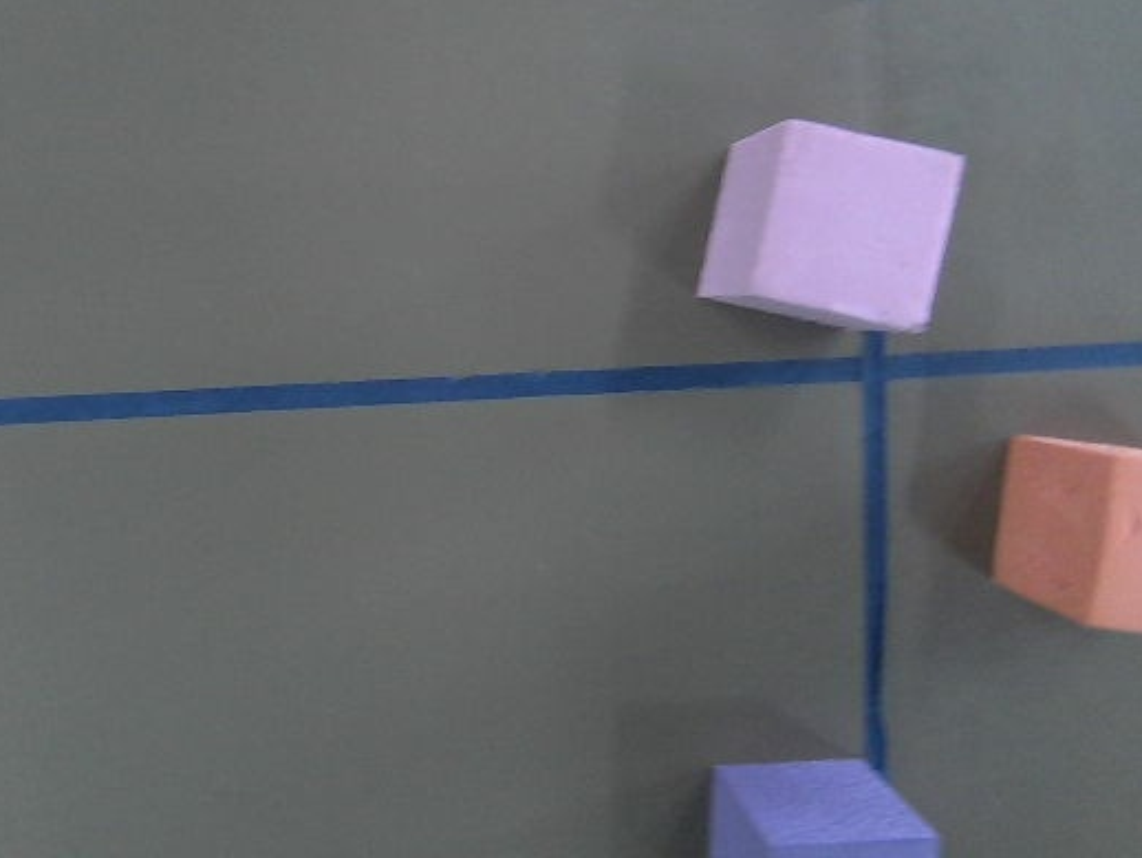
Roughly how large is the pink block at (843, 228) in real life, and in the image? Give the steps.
Actual size ~ 7.7 cm
Edge pixels: (720, 201), (944, 251)
Size in pixels = sqrt((944 - 720)**2 + (251 - 201)**2) = 230 px
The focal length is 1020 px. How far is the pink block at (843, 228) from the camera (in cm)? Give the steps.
Distance = focal length * actual size / size in pixels = 1020 * 7.7 / 230 = 34.1 cm
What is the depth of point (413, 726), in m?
0.40
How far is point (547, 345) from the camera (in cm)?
39.9
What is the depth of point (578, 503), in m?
0.40
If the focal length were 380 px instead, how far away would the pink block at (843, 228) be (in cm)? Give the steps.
Distance = focal length * actual size / size in pixels = 380 * 7.7 / 230 = 12.7 cm
